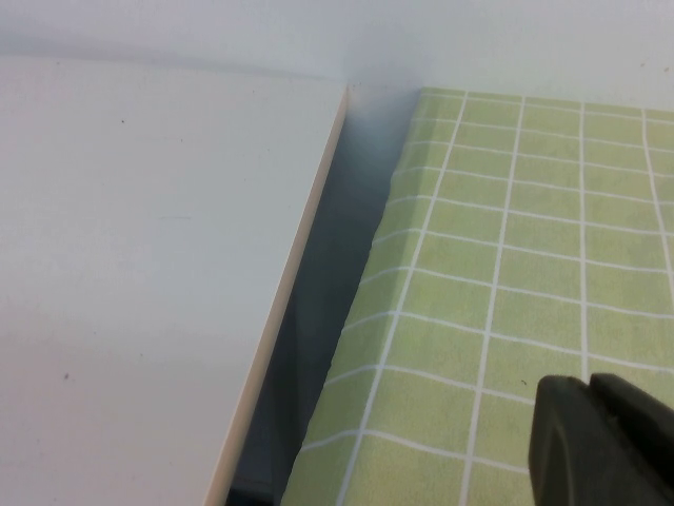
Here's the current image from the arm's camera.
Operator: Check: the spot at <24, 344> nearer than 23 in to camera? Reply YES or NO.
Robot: YES.
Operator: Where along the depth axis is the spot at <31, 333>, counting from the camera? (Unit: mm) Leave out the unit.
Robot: 324
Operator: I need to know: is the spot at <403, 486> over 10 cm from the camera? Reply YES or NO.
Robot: YES.
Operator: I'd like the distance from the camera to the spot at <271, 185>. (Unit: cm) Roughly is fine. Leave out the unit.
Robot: 43
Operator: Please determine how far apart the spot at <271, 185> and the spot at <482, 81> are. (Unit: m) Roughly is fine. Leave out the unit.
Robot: 0.21
